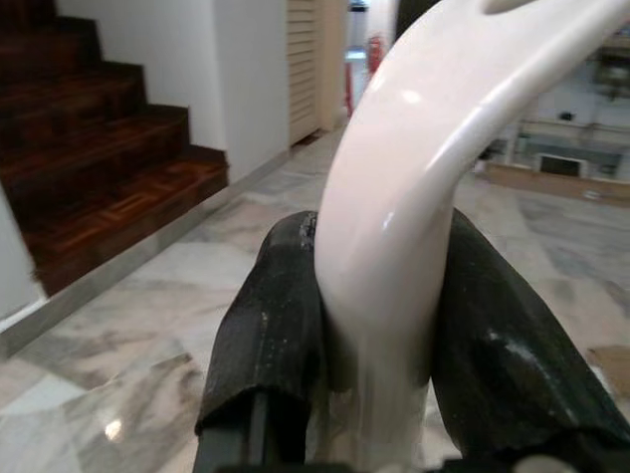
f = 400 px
Which is nearest the camera out of point (85, 416) and point (531, 45)?
=> point (531, 45)
I'd like to know which is nearer the camera: point (57, 438) or point (373, 351).
=> point (373, 351)
How much distance lies between point (57, 438) and point (373, 351), point to point, in centimetres? A rough figure will do.
=> 108 cm
Does point (596, 451) fall at a range of less than 20 cm from the camera? Reply YES or NO.
=> YES
Say whether point (47, 300) sits closer to the lens than point (409, 316) does. Reply YES or NO.
=> NO
